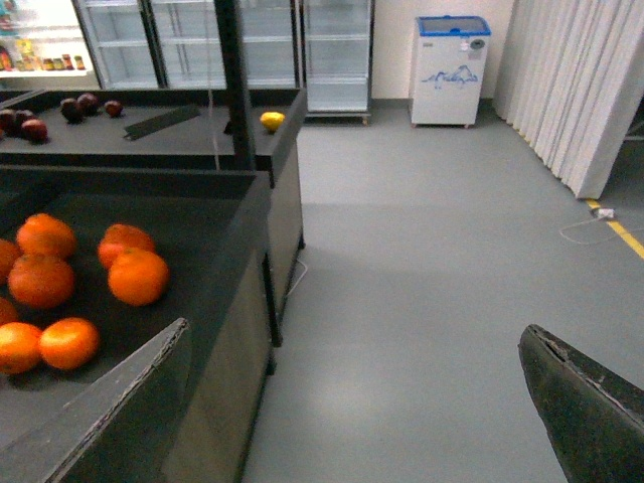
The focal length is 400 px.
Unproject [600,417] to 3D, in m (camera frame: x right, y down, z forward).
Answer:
(0.052, 0.032, 0.074)

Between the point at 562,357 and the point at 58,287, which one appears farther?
the point at 58,287

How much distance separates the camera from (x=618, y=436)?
0.071 metres

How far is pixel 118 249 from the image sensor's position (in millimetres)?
758

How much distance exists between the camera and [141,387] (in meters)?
0.076

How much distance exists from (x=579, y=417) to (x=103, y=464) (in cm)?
8.9

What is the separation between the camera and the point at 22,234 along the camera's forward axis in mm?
782

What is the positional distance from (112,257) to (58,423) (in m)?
0.781

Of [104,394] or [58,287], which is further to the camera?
[58,287]

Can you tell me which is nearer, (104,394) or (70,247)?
(104,394)

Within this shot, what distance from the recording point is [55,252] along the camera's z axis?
0.789 m

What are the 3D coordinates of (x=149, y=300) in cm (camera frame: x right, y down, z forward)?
(-30.8, 9.6, 71.0)

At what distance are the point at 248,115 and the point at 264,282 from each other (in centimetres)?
49.1

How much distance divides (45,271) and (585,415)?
828mm

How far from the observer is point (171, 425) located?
8.9 centimetres

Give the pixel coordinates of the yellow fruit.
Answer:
(272, 120)

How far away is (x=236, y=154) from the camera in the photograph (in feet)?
3.305

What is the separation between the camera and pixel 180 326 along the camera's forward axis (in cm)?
9.4
